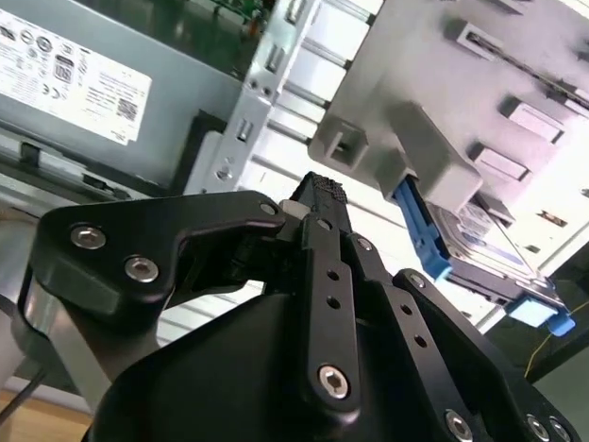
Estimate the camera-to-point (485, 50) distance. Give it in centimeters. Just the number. 28.9
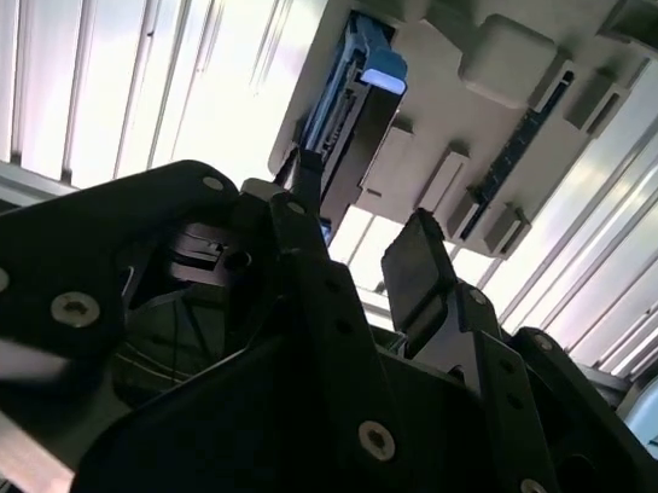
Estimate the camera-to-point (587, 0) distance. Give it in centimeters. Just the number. 29.4
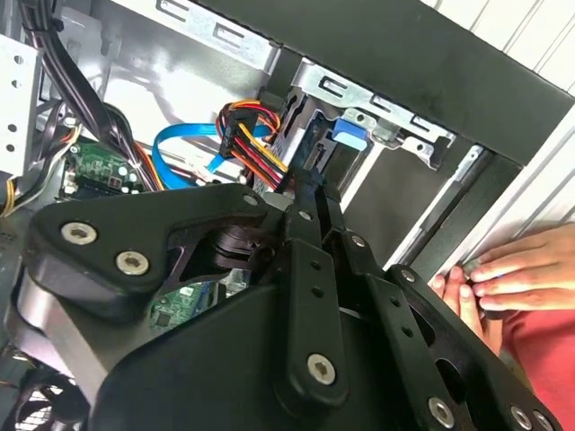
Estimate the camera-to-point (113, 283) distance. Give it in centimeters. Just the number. 6.3
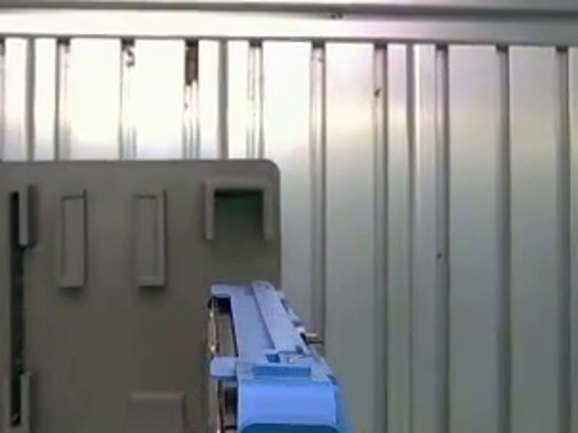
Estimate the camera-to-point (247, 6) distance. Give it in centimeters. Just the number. 47.1
